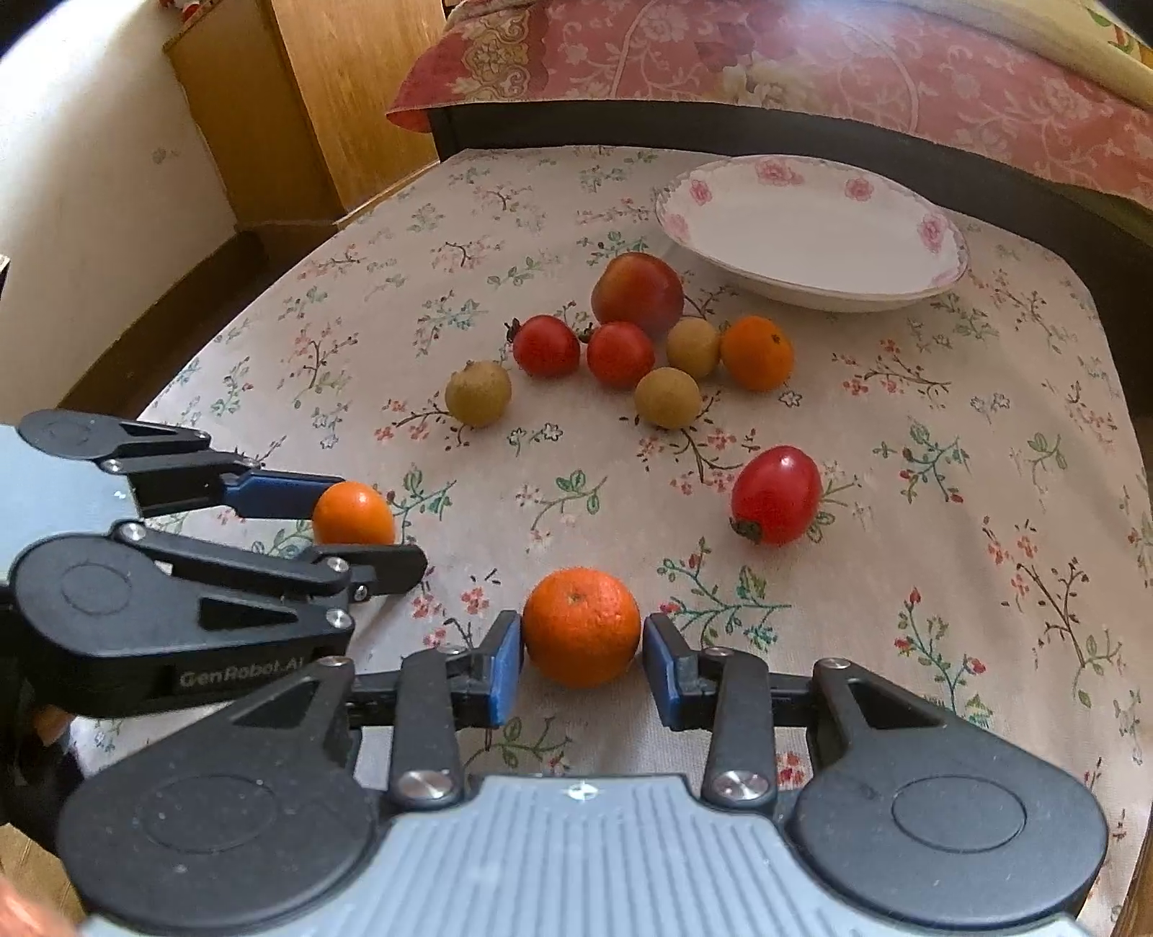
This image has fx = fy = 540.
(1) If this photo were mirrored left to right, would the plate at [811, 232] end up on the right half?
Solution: No
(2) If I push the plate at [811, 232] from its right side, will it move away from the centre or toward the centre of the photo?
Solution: Toward the centre
